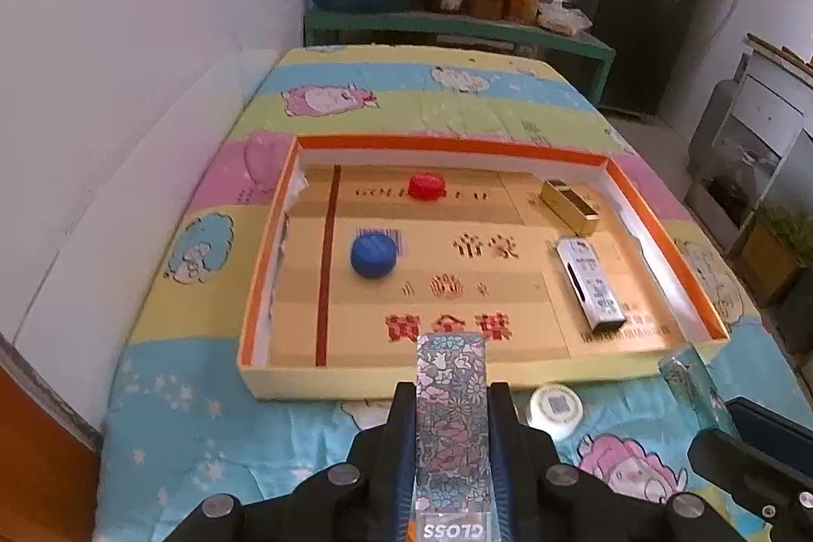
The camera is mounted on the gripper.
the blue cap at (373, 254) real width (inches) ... 1.2
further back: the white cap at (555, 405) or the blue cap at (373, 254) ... blue cap
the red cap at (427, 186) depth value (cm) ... 32.9
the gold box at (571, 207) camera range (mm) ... 333
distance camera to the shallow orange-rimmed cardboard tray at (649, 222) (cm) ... 33.0
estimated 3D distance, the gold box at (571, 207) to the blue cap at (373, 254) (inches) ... 6.8
